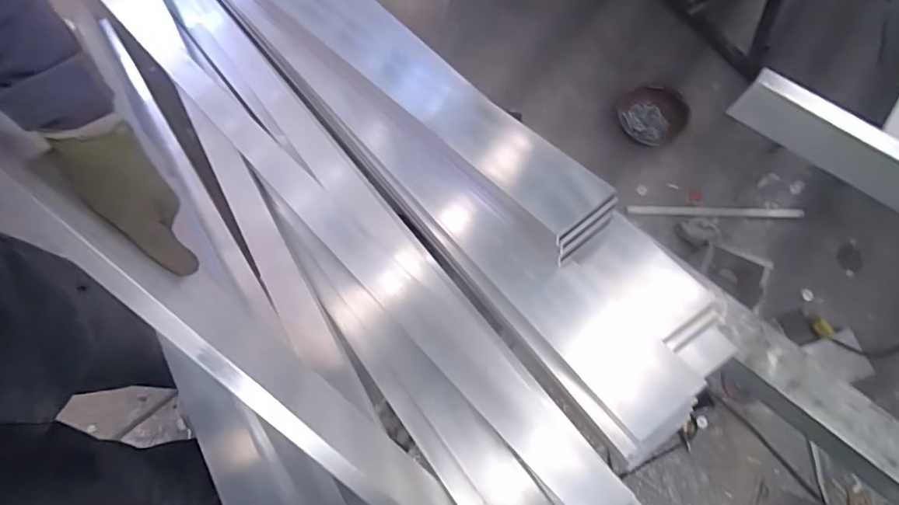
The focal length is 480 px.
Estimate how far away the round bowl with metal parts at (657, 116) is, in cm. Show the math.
Edge pixels: (616, 112), (690, 112)
Real size ≈ 20.7 cm
Apparent size = 690 - 616 = 74 px
Depth = focal length · real size / apparent size = 480 · 20.7 / 74 = 134.3 cm
